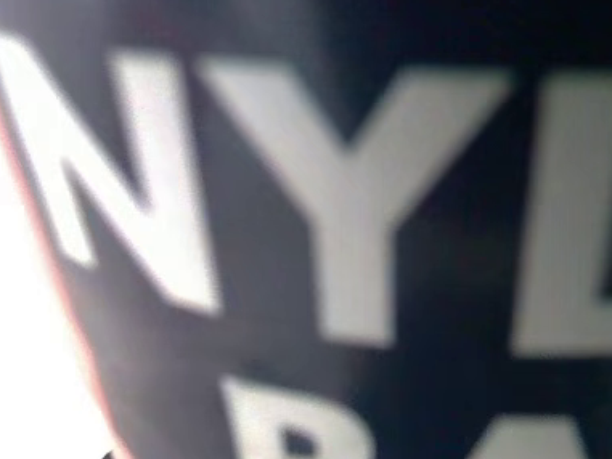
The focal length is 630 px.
The spot at 211,156 has a depth from the camera of 40 millimetres.
The camera is separated from the spot at 355,286 by 40 millimetres.
distance from the spot at 77,106 to the spot at 153,140 is roughly 6 millimetres
From where the picture was taken, the spot at 243,125 is about 39 millimetres away.
